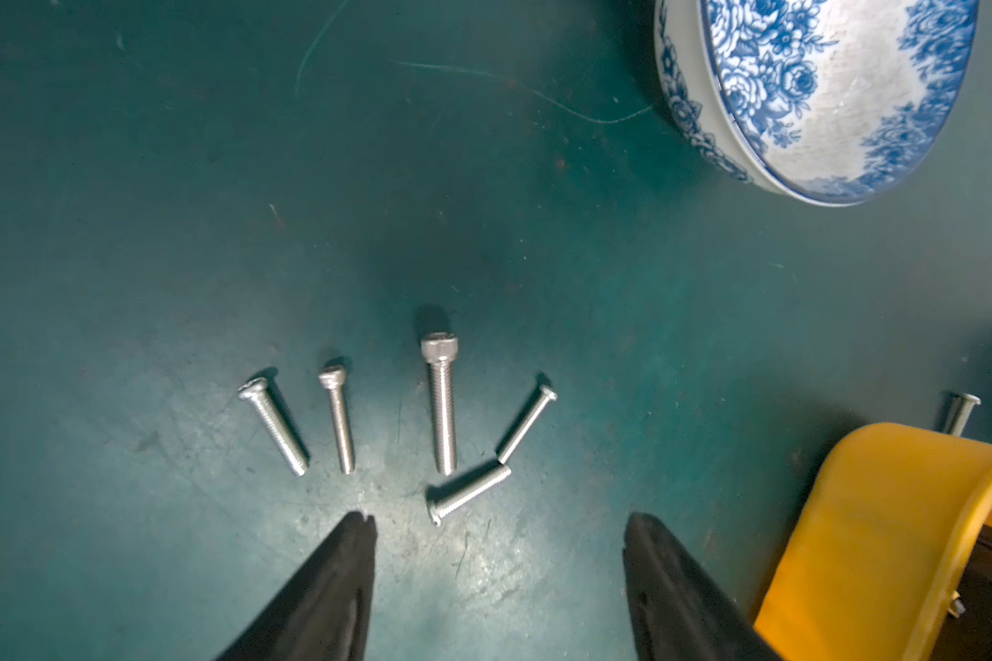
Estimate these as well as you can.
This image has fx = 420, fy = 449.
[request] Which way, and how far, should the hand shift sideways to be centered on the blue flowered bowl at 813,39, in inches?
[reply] 5.0 inches right
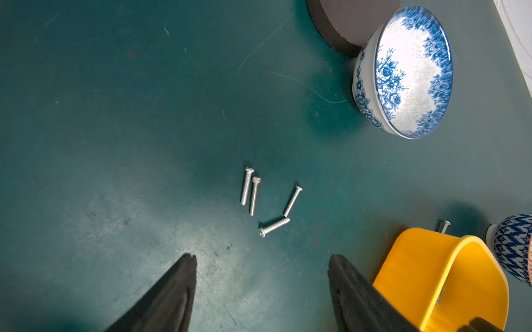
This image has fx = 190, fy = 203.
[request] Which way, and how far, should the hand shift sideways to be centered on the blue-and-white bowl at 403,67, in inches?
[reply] 6.5 inches right
